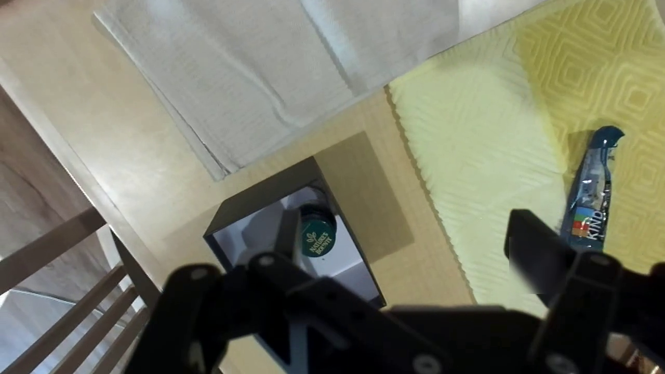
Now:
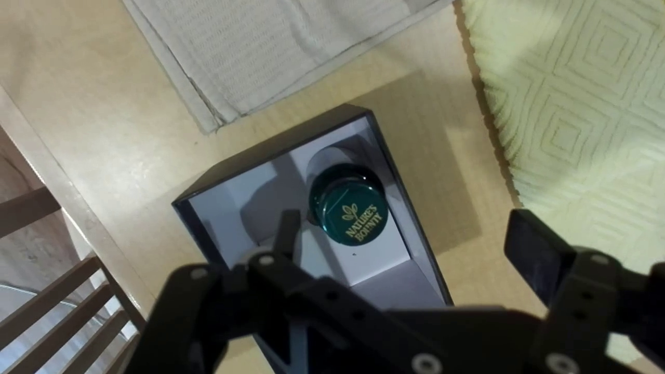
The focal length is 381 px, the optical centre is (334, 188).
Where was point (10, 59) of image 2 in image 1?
[82, 137]
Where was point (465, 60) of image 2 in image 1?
[394, 123]
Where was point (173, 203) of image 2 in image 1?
[203, 237]
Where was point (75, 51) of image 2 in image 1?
[126, 130]
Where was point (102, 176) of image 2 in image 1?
[144, 212]
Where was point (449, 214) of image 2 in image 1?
[390, 228]
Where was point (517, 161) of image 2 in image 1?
[435, 190]
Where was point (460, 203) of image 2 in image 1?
[397, 221]
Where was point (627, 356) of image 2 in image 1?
hidden
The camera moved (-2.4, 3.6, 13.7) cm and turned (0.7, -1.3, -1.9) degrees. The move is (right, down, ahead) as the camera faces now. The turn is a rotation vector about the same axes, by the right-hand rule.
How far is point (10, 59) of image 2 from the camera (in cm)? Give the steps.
In image 1: (82, 137)
Lens distortion: small
Without the rotation = (82, 137) rotated by (-0.7, 1.3, 1.9) degrees = (96, 134)
Parallax in x = 96 - 10 = 86 px
Pixels from centre = 96 - 334 = -238 px
Depth = (focal length · move right - pixels from centre · move ahead) / parallax = (381 · (-2.4) - (-238) · 13.7) / 86 = (-914.4 - (-3260.6)) / 86 = 2346.2 / 86 = 27.3 cm
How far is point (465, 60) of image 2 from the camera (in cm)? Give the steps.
In image 1: (394, 123)
Lens distortion: small
Without the rotation = (394, 123) rotated by (-0.7, 1.3, 1.9) degrees = (405, 130)
Parallax in y = 130 - 60 = 70 px
Pixels from centre = 130 - 188 = -58 px
Depth = (focal length · move down - pixels from centre · move ahead) / parallax = (381 · 3.6 - (-58) · 13.7) / 70 = (1371.6 - (-794.6)) / 70 = 2166.2 / 70 = 30.9 cm
